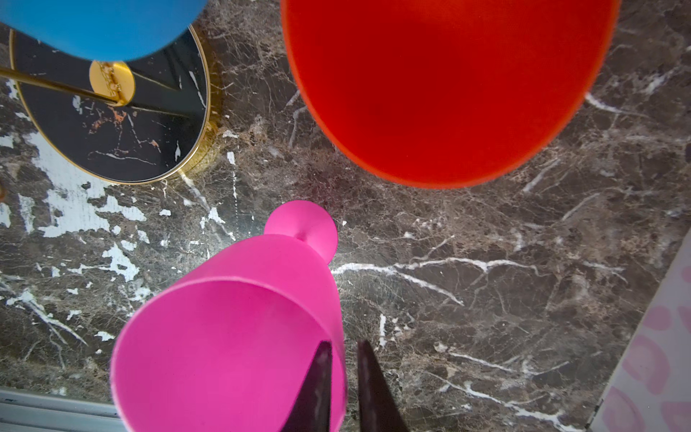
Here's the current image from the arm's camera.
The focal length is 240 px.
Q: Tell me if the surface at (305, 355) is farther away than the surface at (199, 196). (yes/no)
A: no
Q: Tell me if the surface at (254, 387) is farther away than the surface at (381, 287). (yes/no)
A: no
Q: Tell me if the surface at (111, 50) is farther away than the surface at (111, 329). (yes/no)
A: no
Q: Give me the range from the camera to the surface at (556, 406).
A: 12.0 inches
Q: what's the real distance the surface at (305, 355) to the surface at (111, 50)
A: 5.7 inches
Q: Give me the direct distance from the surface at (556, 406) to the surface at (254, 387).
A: 15.3 inches
